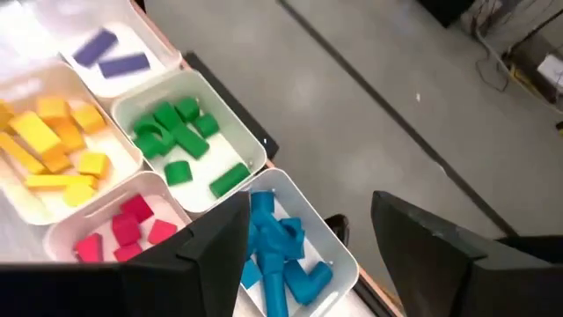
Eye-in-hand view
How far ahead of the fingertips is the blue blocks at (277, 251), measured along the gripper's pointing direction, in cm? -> 24.5
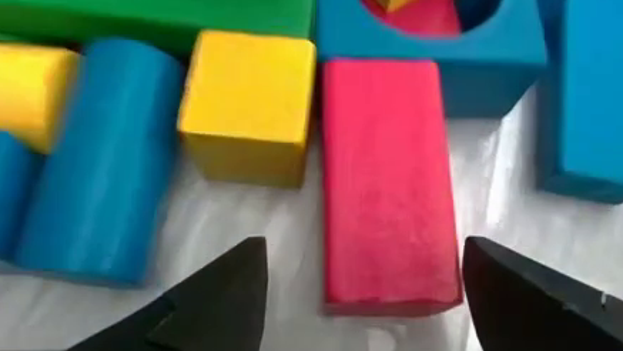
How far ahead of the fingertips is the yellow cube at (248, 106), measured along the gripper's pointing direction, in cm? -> 1.4
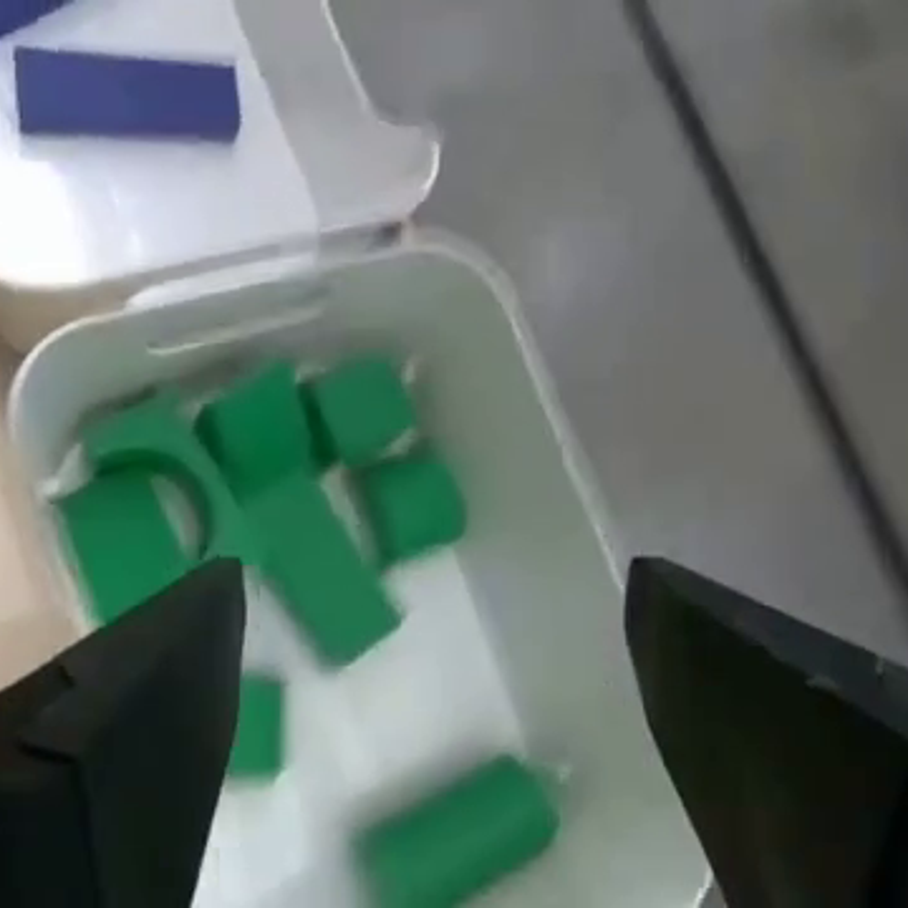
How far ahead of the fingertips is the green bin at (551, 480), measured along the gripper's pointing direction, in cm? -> 12.5
